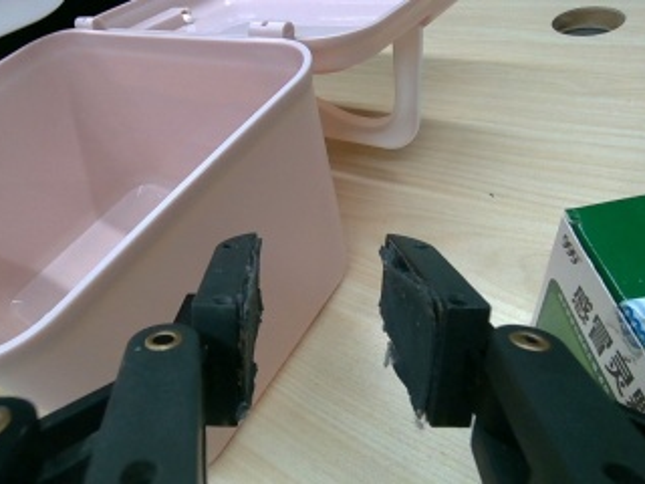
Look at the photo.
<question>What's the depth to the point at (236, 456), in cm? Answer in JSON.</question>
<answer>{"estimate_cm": 19.7}</answer>
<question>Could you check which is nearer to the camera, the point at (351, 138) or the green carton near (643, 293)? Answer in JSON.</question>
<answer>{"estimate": "green carton near (643, 293)"}</answer>
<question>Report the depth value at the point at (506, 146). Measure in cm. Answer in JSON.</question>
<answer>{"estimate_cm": 29.7}</answer>
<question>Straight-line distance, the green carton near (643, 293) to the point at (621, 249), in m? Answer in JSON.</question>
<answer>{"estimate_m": 0.016}</answer>
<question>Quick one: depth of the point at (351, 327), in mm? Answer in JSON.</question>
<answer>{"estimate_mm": 230}</answer>
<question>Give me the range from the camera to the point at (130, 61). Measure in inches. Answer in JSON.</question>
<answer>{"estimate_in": 9.3}</answer>
